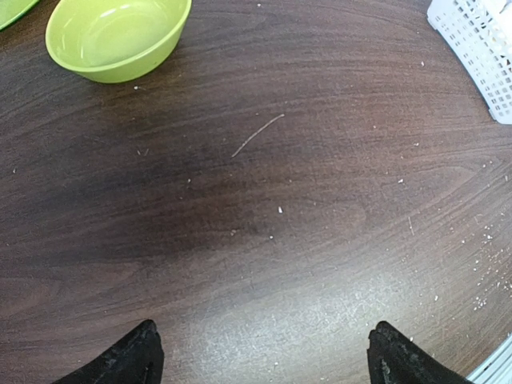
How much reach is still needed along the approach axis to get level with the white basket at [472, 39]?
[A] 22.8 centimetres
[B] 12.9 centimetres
[A] 22.8 centimetres
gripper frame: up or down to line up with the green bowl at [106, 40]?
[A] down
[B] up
[B] up
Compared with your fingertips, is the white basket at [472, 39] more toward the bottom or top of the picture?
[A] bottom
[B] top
[B] top
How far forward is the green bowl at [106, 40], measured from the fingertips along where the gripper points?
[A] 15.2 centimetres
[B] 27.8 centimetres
[A] 15.2 centimetres
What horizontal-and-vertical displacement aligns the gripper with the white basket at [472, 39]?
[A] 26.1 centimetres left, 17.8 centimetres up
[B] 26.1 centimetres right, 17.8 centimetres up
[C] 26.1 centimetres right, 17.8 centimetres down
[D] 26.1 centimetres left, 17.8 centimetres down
[B] 26.1 centimetres right, 17.8 centimetres up
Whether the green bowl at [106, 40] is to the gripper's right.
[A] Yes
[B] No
[B] No
